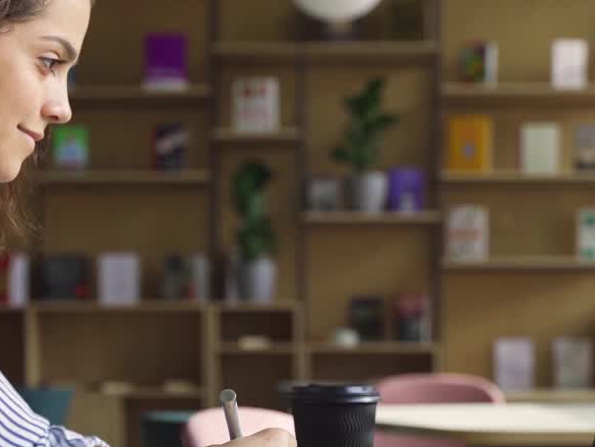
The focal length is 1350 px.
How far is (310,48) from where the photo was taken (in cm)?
618

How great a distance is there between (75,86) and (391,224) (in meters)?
1.62

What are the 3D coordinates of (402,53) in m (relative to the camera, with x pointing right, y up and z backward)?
(0.48, 0.79, -6.26)

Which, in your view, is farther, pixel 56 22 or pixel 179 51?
pixel 179 51

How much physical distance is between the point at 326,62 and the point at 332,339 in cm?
131

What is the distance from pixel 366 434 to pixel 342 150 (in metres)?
4.65

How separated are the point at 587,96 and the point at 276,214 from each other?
5.08ft

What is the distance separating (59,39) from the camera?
49.7 inches

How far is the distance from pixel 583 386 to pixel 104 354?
224 cm

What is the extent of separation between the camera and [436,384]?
3965mm

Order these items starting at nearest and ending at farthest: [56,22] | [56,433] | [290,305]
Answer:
[56,22] < [56,433] < [290,305]

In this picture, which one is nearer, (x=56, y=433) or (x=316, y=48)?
(x=56, y=433)

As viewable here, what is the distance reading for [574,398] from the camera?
579 centimetres

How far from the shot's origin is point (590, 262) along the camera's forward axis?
6.13m

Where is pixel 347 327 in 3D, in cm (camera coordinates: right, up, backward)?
(24, -49, -639)

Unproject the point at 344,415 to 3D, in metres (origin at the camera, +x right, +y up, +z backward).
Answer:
(0.05, -0.20, -1.43)

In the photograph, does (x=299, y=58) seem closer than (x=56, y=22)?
No

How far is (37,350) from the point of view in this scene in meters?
6.36

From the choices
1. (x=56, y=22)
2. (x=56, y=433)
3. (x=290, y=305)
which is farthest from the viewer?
(x=290, y=305)

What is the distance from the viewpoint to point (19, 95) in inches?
48.7

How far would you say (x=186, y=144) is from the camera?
6.43 meters

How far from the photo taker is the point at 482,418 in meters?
3.13

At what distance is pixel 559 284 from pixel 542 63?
1.05 m
